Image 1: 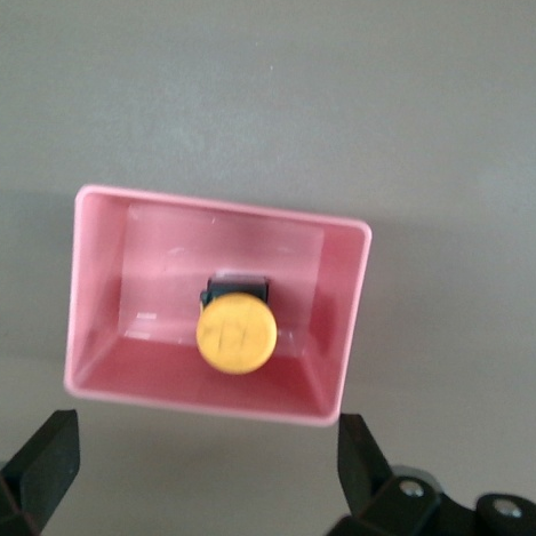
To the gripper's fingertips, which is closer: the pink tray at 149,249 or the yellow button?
The yellow button.
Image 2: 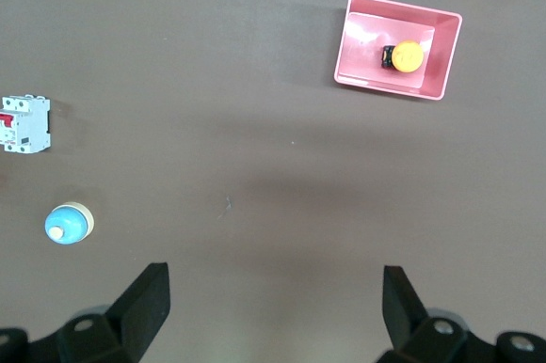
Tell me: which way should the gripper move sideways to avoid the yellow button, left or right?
Left.
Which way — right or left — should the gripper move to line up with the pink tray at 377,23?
Right.
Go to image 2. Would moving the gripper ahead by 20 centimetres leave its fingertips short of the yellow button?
Yes.
